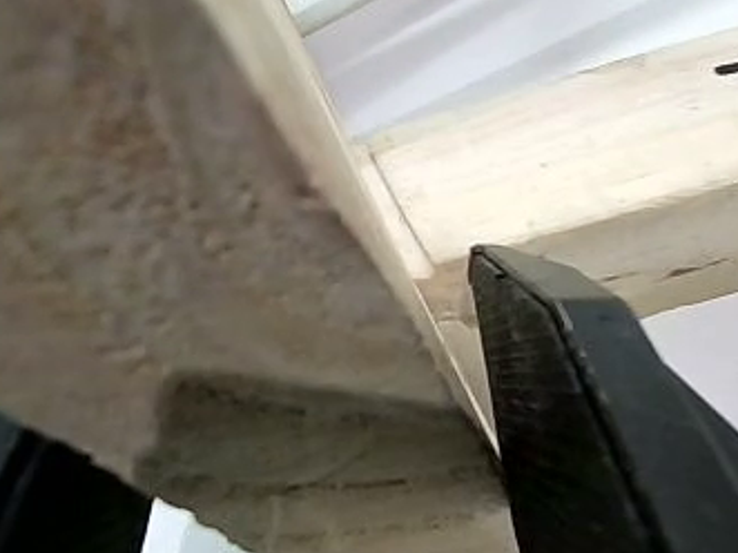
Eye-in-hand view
Compute the depth of pixel 471,181 in camera coordinates. Use centimeters. Format: JSON
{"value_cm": 12.9}
Where along the depth axis is pixel 455,377, counting from the camera? Use centimeters. Format: JSON
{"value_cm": 7.7}
what is distance of pixel 580,362 to the camera
Use centimeters. Format: JSON
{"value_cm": 6.8}
Next, the distance between pixel 471,181 and pixel 698,7. Use centimeters. Format: JSON
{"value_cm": 10.1}
